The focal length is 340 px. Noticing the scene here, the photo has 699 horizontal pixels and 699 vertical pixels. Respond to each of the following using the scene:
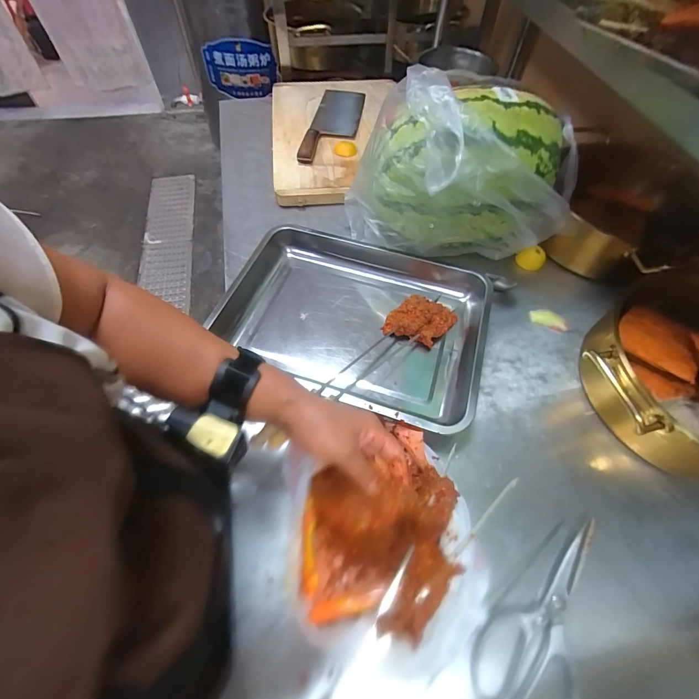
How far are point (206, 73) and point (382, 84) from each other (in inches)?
49.19

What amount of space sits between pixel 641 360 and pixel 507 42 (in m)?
1.011

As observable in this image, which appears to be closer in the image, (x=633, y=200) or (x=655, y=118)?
(x=655, y=118)

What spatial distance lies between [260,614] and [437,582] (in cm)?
21.8

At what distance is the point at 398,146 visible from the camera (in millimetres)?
484

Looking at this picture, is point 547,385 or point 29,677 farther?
point 547,385

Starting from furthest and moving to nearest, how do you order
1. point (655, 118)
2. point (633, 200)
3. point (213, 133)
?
point (213, 133), point (633, 200), point (655, 118)

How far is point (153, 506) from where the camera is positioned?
0.272 metres

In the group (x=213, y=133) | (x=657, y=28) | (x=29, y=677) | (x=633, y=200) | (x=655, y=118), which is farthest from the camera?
(x=213, y=133)

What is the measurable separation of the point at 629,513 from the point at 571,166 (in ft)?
1.655

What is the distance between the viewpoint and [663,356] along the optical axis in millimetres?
473

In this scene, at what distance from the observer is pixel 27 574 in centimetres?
14.5

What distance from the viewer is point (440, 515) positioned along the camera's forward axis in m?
0.362

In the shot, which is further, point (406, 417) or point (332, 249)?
point (332, 249)

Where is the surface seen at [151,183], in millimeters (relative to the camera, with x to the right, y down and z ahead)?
(-1132, -949, 1942)

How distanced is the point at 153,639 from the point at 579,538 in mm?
441

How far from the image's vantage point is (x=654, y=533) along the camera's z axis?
0.417 metres

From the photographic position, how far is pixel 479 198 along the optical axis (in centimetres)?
48.3

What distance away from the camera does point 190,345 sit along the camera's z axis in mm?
308

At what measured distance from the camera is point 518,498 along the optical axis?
42.5cm

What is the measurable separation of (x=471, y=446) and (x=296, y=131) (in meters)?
0.771

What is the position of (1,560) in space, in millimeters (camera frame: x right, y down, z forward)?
(-142, 86, 139)

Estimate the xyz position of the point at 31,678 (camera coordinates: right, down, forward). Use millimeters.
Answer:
(-129, 133, 138)
